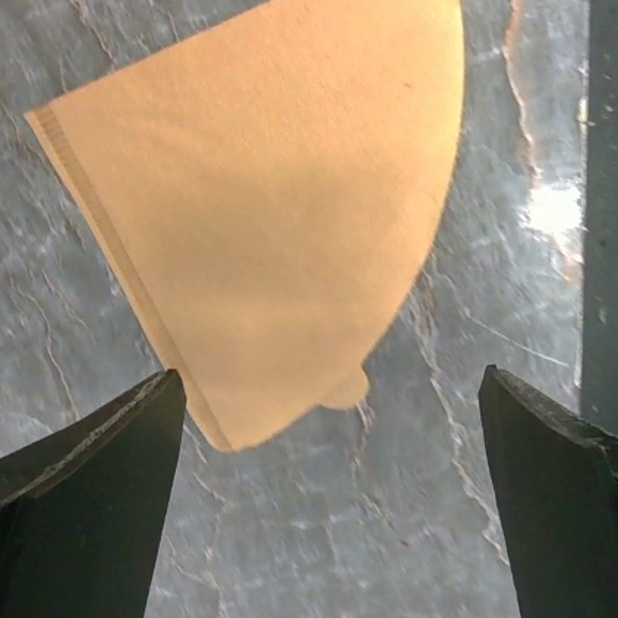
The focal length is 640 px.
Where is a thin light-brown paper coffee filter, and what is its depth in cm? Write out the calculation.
Position in the image: (254, 154)
Edge pixels: (125, 288), (458, 135)
Size in pixels = √((458 - 125)² + (288 - 135)²) = 366 px
Actual size ≈ 10.4 cm
Distance = focal length · actual size / size in pixels = 640 · 10.4 / 366 = 18.2 cm
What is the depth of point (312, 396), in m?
0.194
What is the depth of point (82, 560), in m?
0.090
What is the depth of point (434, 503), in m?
0.203
